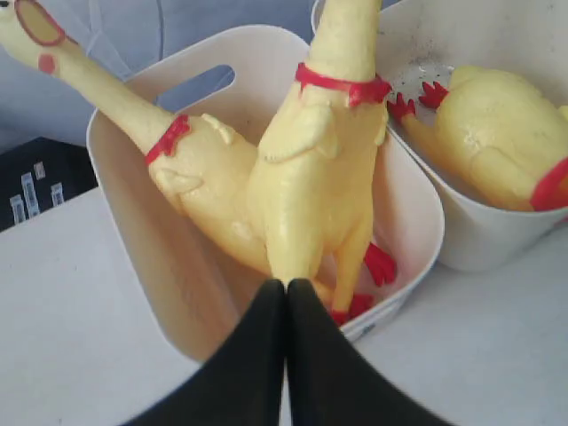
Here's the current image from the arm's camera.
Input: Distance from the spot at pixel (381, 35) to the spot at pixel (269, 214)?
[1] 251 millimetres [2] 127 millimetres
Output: [1] 251 millimetres
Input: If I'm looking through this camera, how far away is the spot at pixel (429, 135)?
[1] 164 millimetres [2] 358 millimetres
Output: [2] 358 millimetres
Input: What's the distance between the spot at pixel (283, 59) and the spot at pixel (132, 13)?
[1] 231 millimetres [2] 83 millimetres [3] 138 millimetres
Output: [1] 231 millimetres
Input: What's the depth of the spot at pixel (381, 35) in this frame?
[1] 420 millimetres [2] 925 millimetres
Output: [1] 420 millimetres
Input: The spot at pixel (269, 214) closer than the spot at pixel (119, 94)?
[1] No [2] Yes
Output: [2] Yes
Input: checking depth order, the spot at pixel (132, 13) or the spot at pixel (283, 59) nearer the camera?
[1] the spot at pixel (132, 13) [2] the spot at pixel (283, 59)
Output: [2] the spot at pixel (283, 59)
